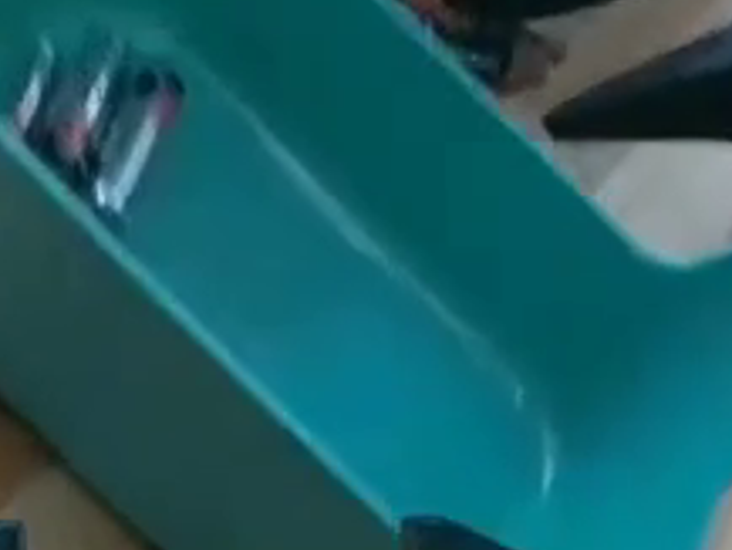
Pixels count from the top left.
Operator: The bin at pixel 392,406 to pixel 470,389, how far? In metres, please. Return JSON.
Robot: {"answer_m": 0.029}
Operator: I'd like the distance from the camera to the bin at pixel 392,406. In metres, please. Return JSON.
Robot: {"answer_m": 0.286}
Operator: Can you tell if pixel 220,450 is more than 0.3 m away from the camera? Return JSON.
Robot: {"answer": false}
Operator: Pixel 271,305 is how far from the camera? In metres, please. Return JSON.
Robot: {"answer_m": 0.278}
Operator: Please compute the straight-line distance between pixel 450,548 and pixel 413,244. In metres, please. Return JSON.
Robot: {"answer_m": 0.212}
